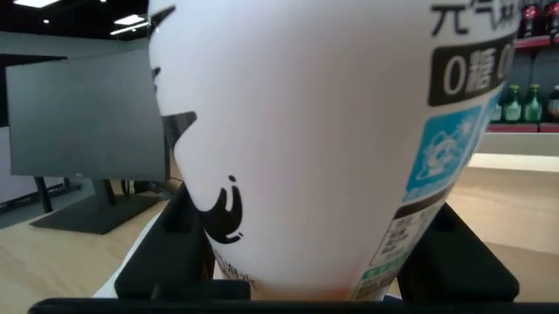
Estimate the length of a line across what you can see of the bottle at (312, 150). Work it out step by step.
True size ≈ 6.4 cm
Edge pixels: (174, 150), (474, 150)
Size in pixels = 474 - 174 = 300 px
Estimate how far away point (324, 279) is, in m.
0.069
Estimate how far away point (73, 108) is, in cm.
61.6
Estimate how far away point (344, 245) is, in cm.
6.2
